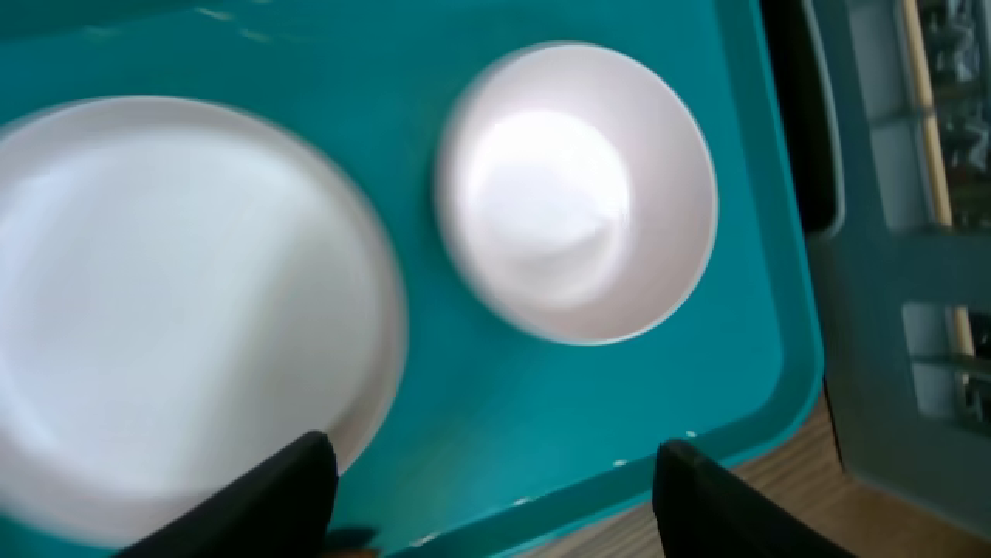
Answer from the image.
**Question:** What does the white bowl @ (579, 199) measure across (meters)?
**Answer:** approximately 0.130 meters

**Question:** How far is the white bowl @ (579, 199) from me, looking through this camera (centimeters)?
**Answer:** approximately 24.6 centimeters

